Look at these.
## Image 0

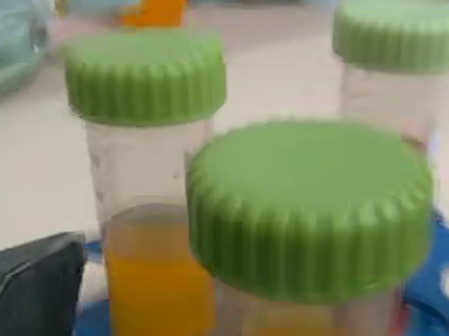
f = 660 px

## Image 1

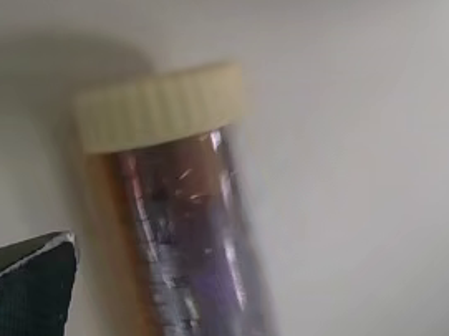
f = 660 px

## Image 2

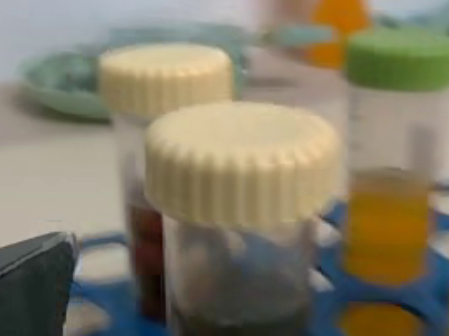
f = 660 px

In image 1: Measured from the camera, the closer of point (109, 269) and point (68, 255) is point (68, 255).
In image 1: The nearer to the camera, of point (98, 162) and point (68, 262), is point (68, 262).
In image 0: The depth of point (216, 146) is 95 mm.
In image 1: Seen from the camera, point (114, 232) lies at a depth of 152 mm.
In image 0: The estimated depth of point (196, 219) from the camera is 87 mm.
